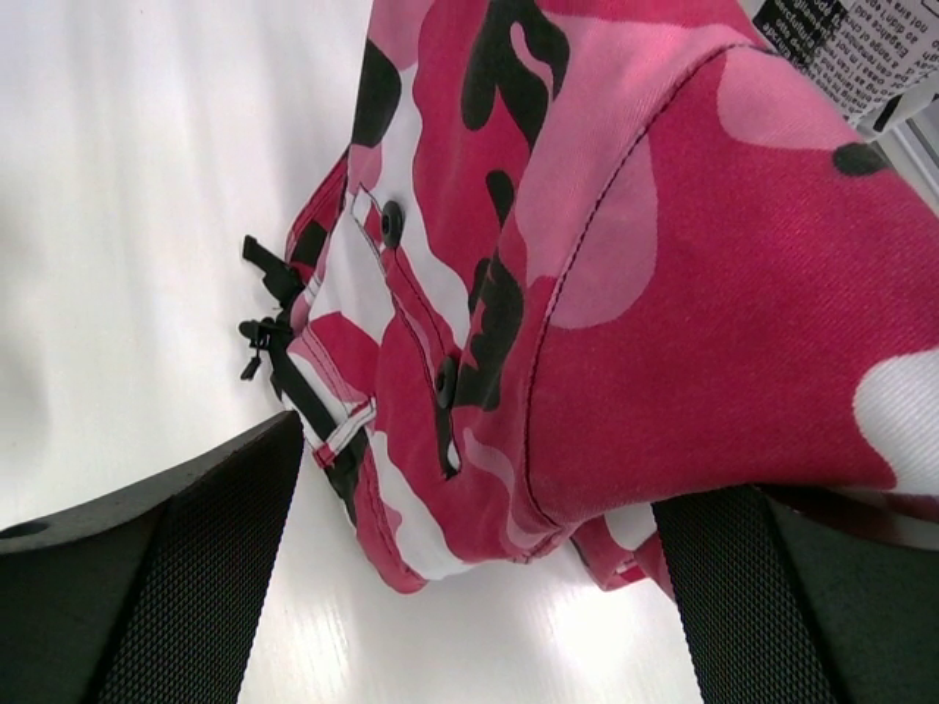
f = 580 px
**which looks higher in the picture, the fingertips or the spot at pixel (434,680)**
the fingertips

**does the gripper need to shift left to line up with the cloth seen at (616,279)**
nope

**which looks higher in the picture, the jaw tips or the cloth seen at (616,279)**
the cloth seen at (616,279)

